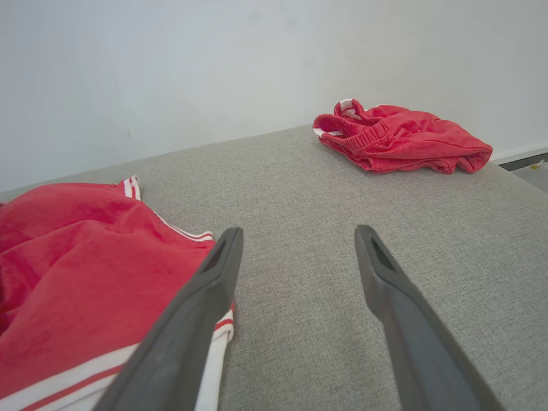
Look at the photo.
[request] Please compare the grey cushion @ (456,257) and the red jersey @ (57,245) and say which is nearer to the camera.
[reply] grey cushion
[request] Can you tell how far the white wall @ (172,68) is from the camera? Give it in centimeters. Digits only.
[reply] 54.6
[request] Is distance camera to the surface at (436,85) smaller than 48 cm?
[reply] No.
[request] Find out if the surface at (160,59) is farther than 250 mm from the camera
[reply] Yes.
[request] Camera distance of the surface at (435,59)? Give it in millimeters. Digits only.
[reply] 606
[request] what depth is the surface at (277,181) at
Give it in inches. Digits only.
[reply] 12.3
